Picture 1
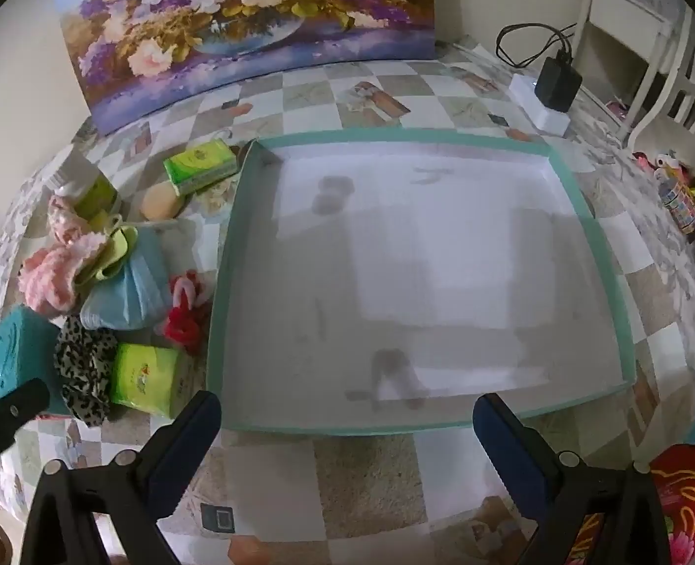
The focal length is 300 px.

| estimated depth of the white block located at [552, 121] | 28.7 cm |
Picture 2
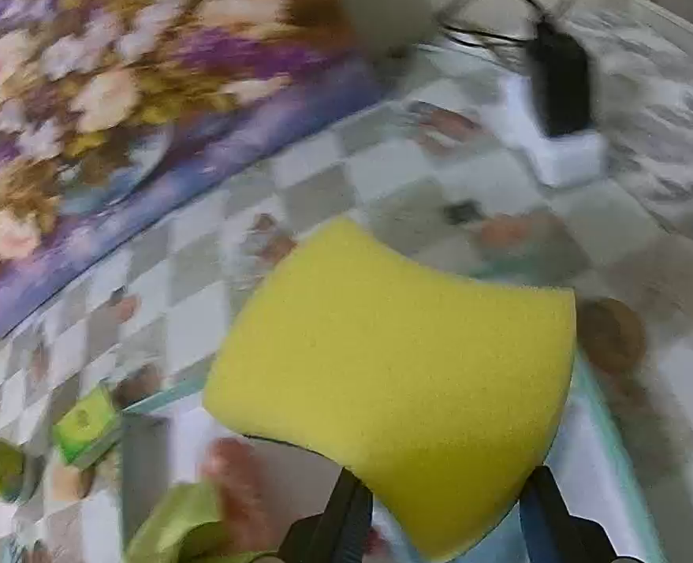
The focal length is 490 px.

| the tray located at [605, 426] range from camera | 19.5 cm |
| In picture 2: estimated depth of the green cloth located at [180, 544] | 21.4 cm |
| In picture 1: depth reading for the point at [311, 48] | 35.9 cm |
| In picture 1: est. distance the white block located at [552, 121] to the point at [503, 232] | 22.8 cm |
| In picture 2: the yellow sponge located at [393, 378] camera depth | 11.2 cm |
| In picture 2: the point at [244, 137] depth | 47.4 cm |
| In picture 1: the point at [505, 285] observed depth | 20.3 cm |
